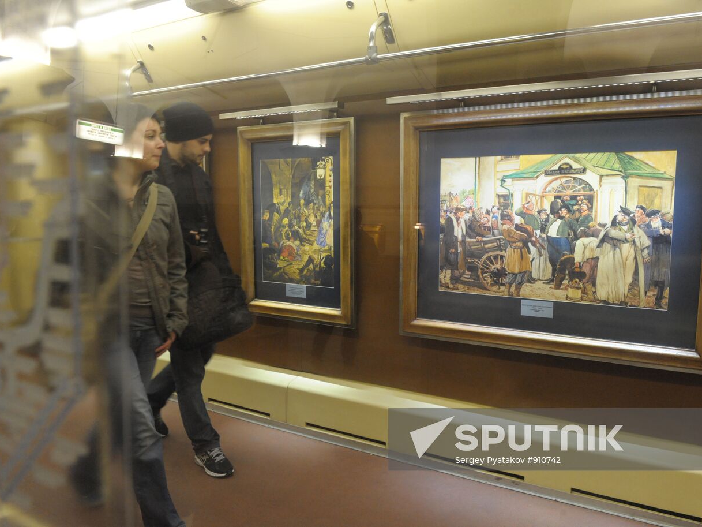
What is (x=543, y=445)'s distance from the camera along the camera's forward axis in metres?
1.66

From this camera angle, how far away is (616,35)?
4.43 feet

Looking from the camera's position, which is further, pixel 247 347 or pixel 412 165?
pixel 247 347

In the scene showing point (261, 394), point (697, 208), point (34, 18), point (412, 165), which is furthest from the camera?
point (261, 394)

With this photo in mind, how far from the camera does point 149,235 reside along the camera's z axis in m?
1.65

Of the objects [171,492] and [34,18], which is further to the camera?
[171,492]

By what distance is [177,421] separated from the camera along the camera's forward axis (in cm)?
202

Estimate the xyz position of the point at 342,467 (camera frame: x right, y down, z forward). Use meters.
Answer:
(-0.03, 0.77, 1.82)

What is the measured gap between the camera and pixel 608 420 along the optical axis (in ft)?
5.19

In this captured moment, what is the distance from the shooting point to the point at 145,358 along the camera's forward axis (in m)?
1.71

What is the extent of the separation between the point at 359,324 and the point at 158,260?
773mm

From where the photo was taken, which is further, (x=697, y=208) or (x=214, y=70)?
(x=214, y=70)

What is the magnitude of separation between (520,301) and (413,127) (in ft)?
2.31

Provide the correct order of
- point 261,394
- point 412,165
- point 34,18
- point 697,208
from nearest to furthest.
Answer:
point 34,18 < point 697,208 < point 412,165 < point 261,394

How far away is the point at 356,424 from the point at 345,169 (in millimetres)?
988

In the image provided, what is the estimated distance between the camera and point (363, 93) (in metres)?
1.71

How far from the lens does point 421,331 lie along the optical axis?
178 centimetres

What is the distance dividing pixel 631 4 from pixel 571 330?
966 mm

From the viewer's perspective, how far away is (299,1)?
1605 millimetres

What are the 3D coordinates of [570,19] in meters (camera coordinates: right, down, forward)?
(0.62, -0.68, 1.34)

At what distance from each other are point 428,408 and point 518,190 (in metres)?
0.85

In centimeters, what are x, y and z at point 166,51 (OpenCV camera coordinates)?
(-71, -82, 188)

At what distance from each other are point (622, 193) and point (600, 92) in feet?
1.01
